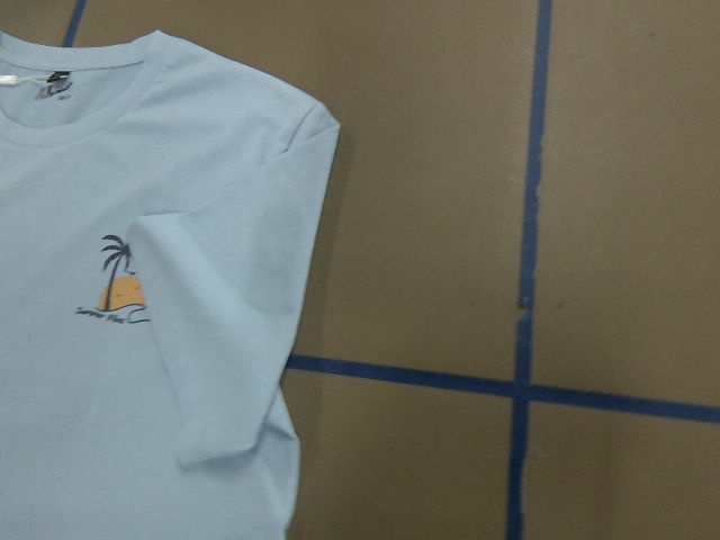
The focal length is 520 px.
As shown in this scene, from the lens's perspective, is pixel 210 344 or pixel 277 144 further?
pixel 277 144

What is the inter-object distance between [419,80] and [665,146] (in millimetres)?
178

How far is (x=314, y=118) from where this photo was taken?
1.289 ft

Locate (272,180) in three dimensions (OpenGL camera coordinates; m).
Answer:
(-0.066, 0.065, -0.385)

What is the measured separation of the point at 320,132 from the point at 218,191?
89 mm

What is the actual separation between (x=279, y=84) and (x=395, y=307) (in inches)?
7.87

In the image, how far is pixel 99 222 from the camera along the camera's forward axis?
0.400 metres

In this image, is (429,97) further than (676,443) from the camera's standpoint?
Yes

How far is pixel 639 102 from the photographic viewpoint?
362 mm

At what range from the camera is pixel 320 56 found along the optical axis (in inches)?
16.27

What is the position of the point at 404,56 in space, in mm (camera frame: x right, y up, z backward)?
(33, 163, -402)

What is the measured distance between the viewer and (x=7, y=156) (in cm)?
43.1

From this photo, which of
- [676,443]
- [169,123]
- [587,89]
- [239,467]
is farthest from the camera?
[169,123]

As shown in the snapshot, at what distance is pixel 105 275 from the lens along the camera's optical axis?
387 mm

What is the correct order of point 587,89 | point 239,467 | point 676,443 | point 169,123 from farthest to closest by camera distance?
point 169,123
point 587,89
point 239,467
point 676,443

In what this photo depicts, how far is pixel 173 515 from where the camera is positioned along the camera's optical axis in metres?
0.332

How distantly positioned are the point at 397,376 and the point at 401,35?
0.262 meters

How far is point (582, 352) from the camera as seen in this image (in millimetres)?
323

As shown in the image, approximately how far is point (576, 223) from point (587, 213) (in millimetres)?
10

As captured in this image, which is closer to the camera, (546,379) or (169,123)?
(546,379)

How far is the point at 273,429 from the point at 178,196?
0.622 feet

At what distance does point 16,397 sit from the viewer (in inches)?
14.58

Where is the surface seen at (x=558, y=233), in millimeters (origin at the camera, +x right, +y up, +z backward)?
(131, 23, -346)
